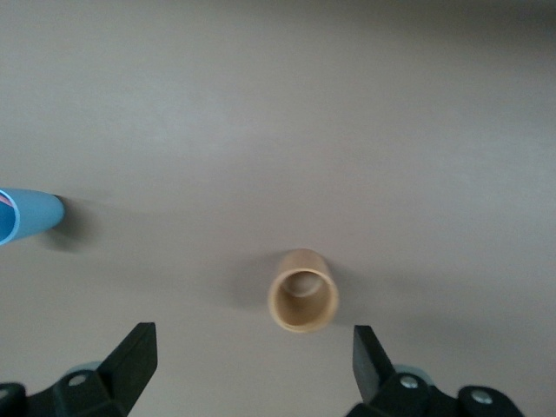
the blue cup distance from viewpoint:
44.5 cm.
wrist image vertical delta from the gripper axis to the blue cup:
2.3 cm up.
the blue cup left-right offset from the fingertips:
32.1 cm to the left.
